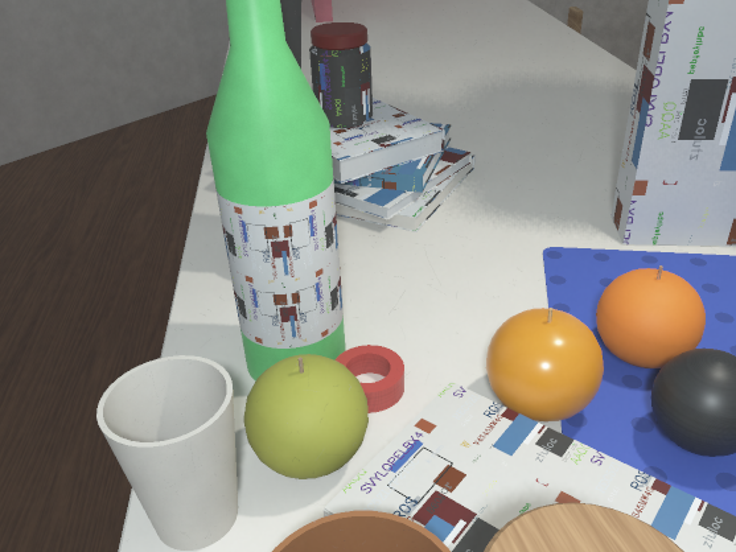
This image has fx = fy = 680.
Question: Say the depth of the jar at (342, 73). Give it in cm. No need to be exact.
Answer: Around 70 centimetres

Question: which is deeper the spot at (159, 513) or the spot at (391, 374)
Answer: The spot at (391, 374)

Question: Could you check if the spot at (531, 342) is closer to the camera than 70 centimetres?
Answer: Yes

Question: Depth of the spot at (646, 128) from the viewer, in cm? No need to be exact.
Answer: Around 59 centimetres

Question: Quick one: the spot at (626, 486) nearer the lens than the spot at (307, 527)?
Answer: No

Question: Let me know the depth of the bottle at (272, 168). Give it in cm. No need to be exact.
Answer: Around 40 centimetres

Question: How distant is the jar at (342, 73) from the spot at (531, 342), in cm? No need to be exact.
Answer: Around 39 centimetres

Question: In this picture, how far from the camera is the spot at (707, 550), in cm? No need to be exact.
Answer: Around 34 centimetres

